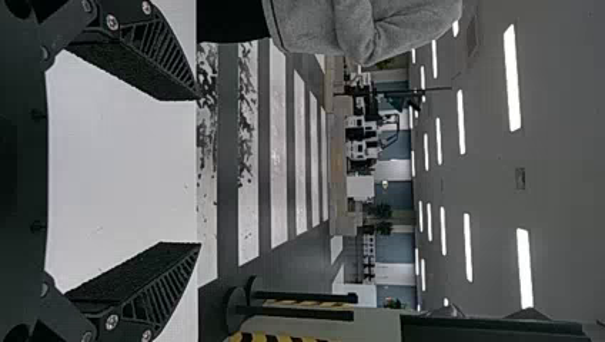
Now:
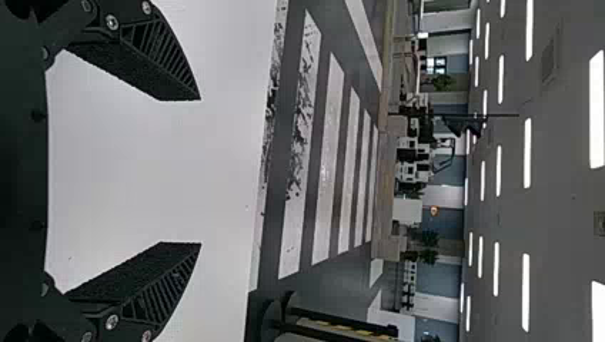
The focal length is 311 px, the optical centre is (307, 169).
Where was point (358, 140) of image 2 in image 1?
[306, 122]
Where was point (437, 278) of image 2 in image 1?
[394, 247]
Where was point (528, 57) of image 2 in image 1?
[455, 34]
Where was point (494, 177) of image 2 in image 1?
[435, 147]
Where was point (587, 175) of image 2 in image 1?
[508, 138]
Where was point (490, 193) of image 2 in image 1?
[433, 162]
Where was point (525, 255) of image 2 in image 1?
[466, 215]
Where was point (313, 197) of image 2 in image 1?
[265, 182]
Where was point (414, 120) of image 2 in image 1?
[359, 99]
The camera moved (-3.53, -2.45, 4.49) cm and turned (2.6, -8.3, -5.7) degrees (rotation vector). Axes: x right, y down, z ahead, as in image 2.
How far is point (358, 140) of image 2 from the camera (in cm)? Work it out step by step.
Same point in image 1: (306, 122)
Lens distortion: small
Without the rotation = (306, 122) rotated by (-2.6, 8.3, 5.7) degrees = (355, 138)
Shift in x = 355 − 358 = -3 px, too small to triangulate
Depth ≈ 473.8 cm
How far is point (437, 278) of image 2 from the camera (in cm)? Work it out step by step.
Same point in image 1: (394, 247)
Lens distortion: small
Without the rotation = (394, 247) rotated by (-2.6, 8.3, 5.7) degrees = (437, 278)
Shift in x = 437 − 437 = 0 px, too small to triangulate
Depth ≈ 1295.7 cm
